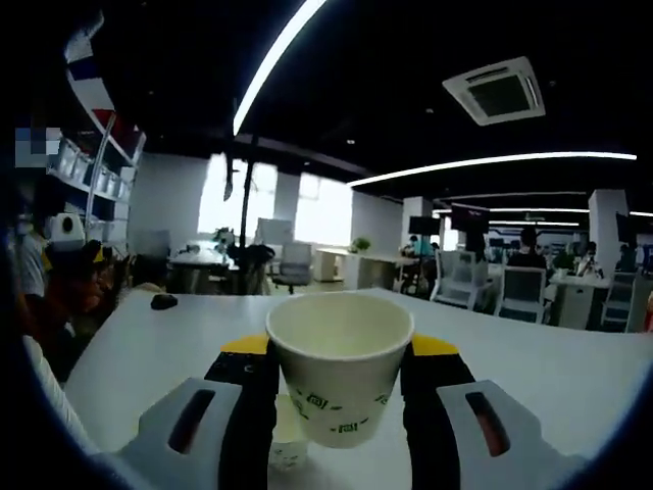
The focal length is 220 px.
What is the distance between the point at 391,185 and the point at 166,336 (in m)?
6.294

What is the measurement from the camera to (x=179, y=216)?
150.61 inches

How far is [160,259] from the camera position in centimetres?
215.2

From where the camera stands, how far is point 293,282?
297.5 cm

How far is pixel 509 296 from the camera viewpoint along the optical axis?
4.451 ft

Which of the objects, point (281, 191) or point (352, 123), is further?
point (281, 191)

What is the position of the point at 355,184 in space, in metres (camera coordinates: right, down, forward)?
(0.525, -1.499, 5.905)

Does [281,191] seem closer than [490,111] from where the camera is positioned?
No

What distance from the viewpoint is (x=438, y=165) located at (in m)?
3.619

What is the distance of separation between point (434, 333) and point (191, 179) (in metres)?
5.207

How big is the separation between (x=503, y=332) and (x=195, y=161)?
5.551 meters

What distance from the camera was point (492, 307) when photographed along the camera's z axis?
1.703 m

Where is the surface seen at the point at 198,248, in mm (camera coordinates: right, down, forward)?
(-1418, 109, 1891)

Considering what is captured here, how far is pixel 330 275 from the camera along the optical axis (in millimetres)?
5095

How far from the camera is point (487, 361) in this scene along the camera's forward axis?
0.339 m

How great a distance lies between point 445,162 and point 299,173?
11.713 feet

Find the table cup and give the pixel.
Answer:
(289, 440)

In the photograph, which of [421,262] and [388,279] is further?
[388,279]
